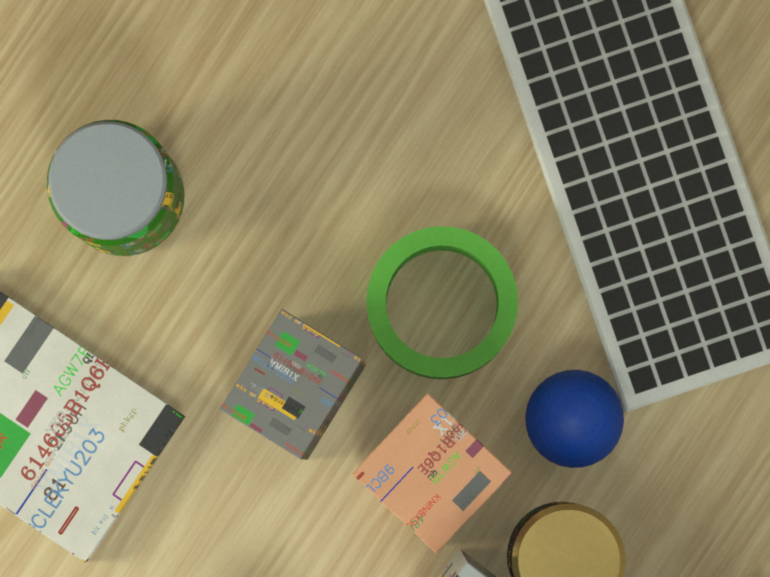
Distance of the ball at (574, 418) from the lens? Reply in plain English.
Approximately 195 cm.

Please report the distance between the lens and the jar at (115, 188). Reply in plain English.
It's roughly 191 cm from the lens.

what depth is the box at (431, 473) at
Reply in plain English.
It's 181 cm away.

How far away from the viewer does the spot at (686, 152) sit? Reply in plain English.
Roughly 201 cm.

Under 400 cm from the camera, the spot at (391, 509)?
yes

